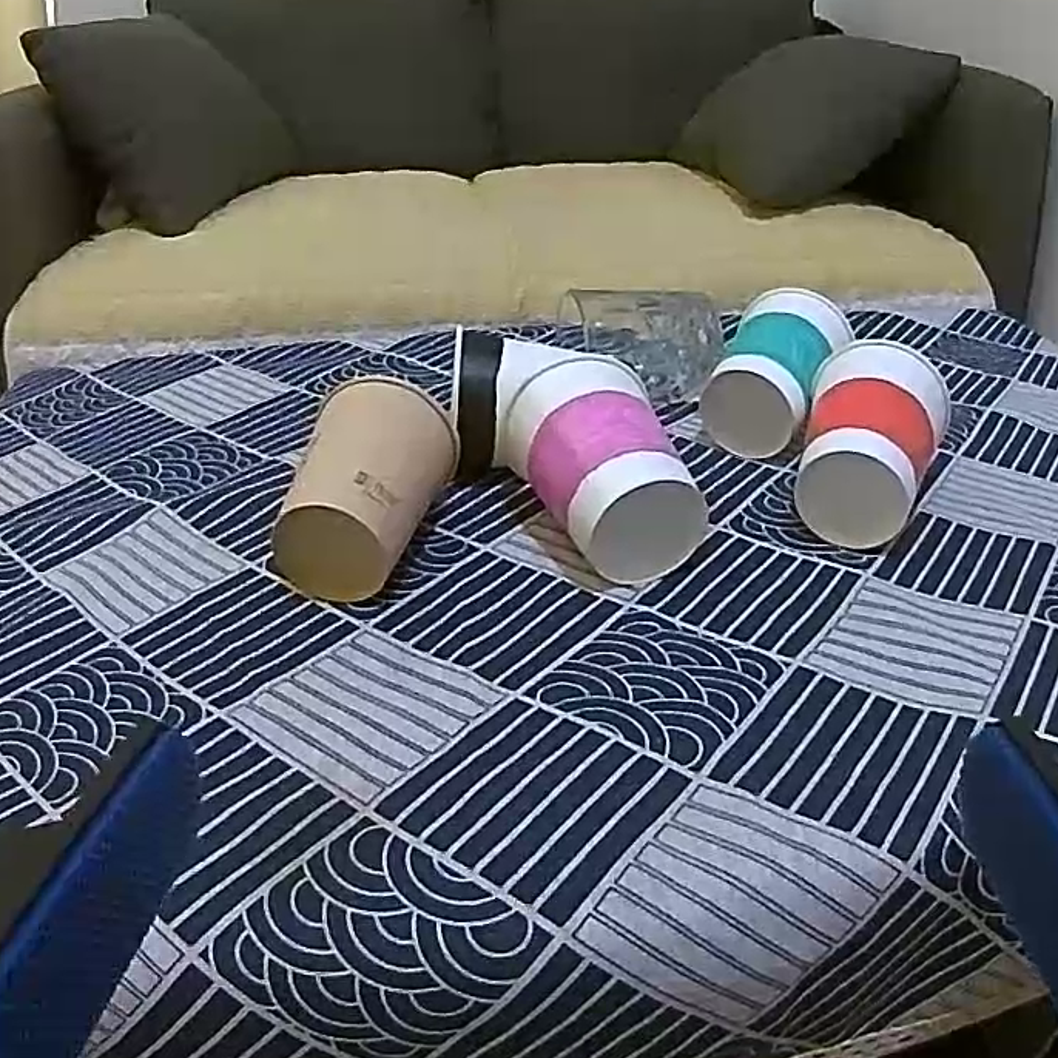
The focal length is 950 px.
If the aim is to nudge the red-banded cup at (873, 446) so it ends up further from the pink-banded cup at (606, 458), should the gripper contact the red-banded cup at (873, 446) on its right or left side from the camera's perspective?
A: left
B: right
A: left
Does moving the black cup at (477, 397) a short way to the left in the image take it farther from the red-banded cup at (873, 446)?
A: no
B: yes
B: yes
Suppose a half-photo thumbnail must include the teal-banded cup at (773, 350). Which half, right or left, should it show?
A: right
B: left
A: right
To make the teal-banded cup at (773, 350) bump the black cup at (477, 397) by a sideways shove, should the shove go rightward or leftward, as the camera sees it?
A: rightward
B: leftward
B: leftward
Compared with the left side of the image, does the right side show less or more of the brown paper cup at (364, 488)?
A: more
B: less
B: less
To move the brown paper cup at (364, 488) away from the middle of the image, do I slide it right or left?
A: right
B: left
B: left
